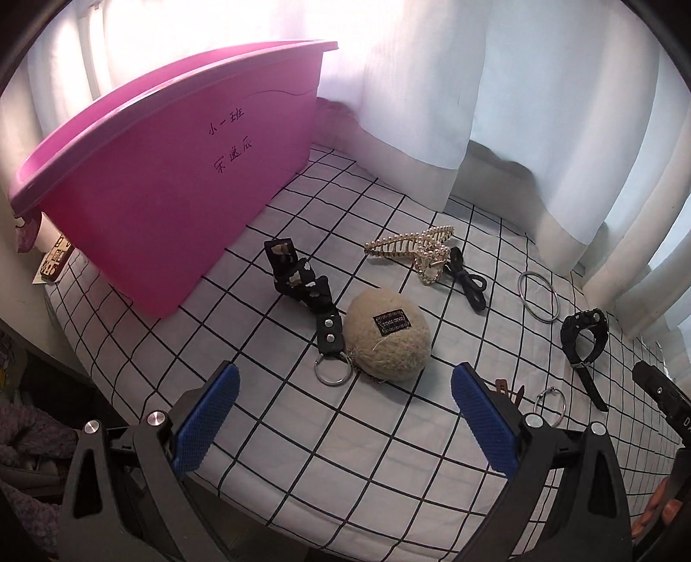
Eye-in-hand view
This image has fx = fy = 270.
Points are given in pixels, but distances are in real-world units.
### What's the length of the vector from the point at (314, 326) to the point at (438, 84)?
Roughly 264 mm

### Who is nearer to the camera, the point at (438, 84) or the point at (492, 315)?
The point at (438, 84)

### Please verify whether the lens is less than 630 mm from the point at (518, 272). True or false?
True

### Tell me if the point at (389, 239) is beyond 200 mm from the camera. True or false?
True

